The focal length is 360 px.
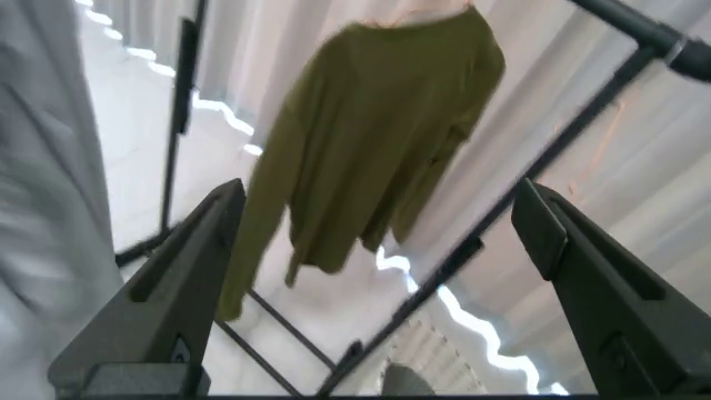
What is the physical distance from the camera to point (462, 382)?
2.624 ft

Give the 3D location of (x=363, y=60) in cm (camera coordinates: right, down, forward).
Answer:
(1.6, -20.4, 52.7)

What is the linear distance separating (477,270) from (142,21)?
6.534 ft

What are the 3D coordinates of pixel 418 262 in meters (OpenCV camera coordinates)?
(0.276, 0.268, 1.520)

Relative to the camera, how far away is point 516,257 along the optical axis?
1295 millimetres

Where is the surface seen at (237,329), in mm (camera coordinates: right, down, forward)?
(-357, 401, 1099)

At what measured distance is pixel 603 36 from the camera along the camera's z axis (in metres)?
0.907

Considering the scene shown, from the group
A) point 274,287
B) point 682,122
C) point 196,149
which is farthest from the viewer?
point 196,149

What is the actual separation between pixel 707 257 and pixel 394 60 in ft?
3.501

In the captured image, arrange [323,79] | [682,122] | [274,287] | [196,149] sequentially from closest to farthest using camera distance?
1. [323,79]
2. [682,122]
3. [274,287]
4. [196,149]

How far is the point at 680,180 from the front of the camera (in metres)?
0.944

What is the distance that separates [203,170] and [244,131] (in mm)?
338

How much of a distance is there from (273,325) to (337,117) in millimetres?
818

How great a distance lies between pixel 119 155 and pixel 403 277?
1241mm

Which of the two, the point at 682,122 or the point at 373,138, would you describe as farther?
the point at 682,122

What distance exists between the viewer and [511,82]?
1.078m

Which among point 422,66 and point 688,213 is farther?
point 688,213

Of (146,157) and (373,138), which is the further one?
(146,157)

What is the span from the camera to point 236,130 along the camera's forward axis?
175.8 centimetres

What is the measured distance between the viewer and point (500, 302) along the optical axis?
1401mm

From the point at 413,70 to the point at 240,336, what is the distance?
92.8cm

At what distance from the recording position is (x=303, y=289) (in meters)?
1.295

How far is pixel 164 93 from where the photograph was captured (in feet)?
5.709
